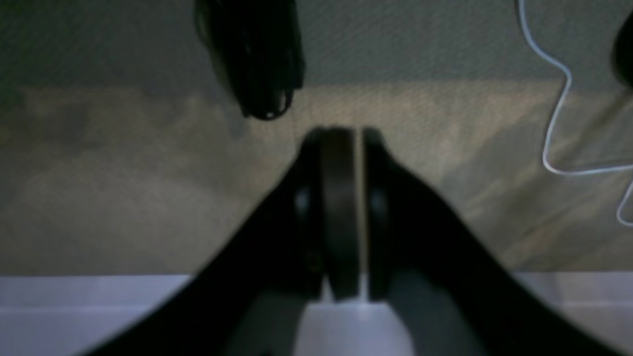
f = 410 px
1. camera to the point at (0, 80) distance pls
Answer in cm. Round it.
approx. 72 cm
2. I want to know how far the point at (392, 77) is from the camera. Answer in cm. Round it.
approx. 68 cm
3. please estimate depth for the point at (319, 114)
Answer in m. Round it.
approx. 0.74 m
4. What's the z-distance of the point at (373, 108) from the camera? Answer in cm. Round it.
approx. 73 cm
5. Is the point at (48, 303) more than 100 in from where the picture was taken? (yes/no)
no
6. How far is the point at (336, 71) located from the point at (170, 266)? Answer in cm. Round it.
approx. 71 cm
